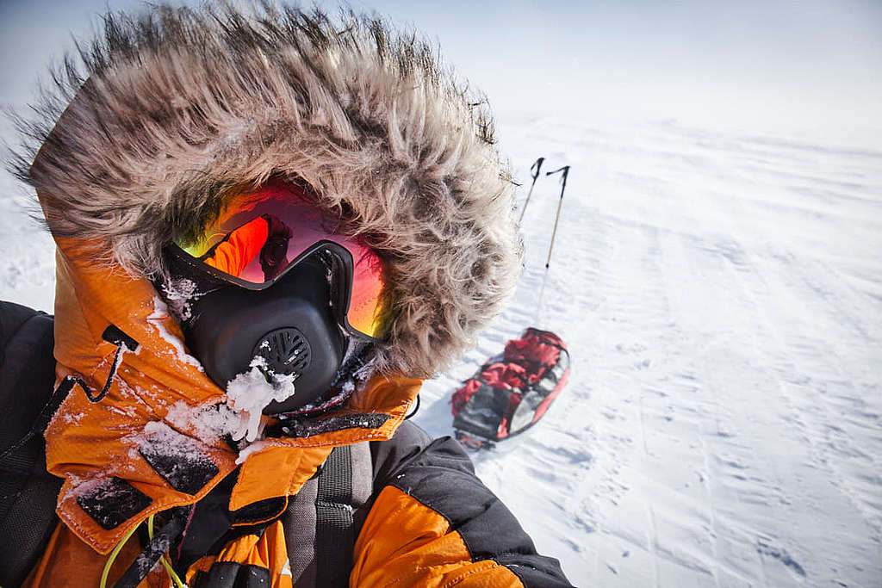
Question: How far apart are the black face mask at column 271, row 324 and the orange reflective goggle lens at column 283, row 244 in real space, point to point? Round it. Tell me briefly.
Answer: Roughly 7 centimetres.

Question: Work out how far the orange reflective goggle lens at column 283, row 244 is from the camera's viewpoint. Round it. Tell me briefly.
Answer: Estimated at 45 centimetres.

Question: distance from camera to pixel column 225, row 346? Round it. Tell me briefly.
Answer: 41 centimetres.

